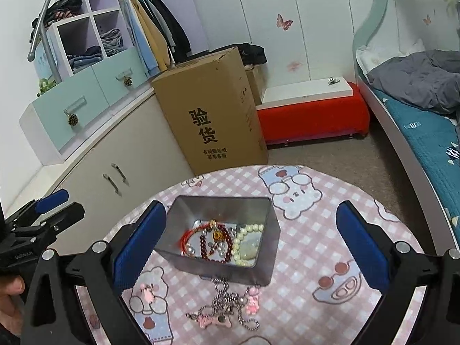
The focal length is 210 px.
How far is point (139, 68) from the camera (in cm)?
109.7
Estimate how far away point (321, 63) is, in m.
1.50
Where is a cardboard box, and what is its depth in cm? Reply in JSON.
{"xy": [255, 77], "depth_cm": 136.4}
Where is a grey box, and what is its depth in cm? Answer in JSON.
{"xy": [186, 210], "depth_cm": 30.8}
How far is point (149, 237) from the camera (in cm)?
8.6
